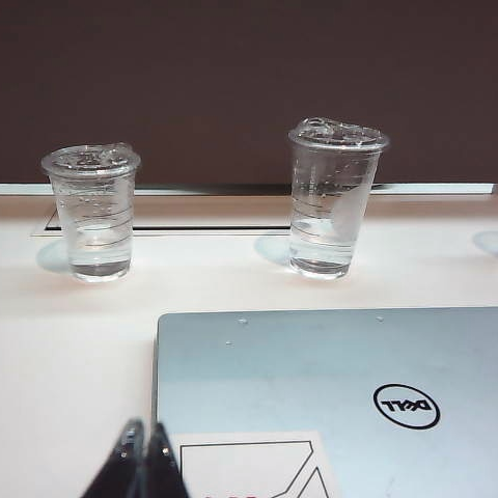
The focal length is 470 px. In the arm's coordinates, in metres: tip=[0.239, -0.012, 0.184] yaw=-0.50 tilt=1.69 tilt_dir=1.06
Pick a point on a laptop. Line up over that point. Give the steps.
Laptop: pixel (340, 398)
Where the gripper would land: below the image
Error right in the image ≈ 0.105 m
Error up in the image ≈ 0.181 m
Image right, in the arm's axes = (cos(yaw), sin(yaw)) = (cos(-0.50), sin(-0.50)) = (0.878, -0.479)
Image up, in the arm's axes = (-sin(yaw), cos(yaw)) = (0.479, 0.878)
Move = error right * image right + error up * image up = 0.105 * (0.878, -0.479) + 0.181 * (0.479, 0.878) = (0.179, 0.109) m
Goal = tip + move = (0.239, -0.012) + (0.179, 0.109) = (0.418, 0.097) m
Length of the move = sqrt(0.179^2 + 0.109^2) = 0.210 m
Lined up to begin with (within 0.02 m)? 0.210 >= 0.02, so no
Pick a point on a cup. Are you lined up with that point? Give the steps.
Cup: pixel (92, 213)
Where the gripper would land: below the image
Error right in the image ≈ -0.090 m
Error up in the image ≈ 0.360 m
Image right, in the arm's axes = (cos(yaw), sin(yaw)) = (cos(-0.50), sin(-0.50)) = (0.878, -0.479)
Image up, in the arm's axes = (-sin(yaw), cos(yaw)) = (0.479, 0.878)
Move = error right * image right + error up * image up = -0.090 * (0.878, -0.479) + 0.360 * (0.479, 0.878) = (0.093, 0.359) m
Goal = tip + move = (0.239, -0.012) + (0.093, 0.359) = (0.332, 0.347) m
Length of the move = sqrt(0.093^2 + 0.359^2) = 0.371 m
Lined up (within 0.02 m)? 0.371 >= 0.02, so no
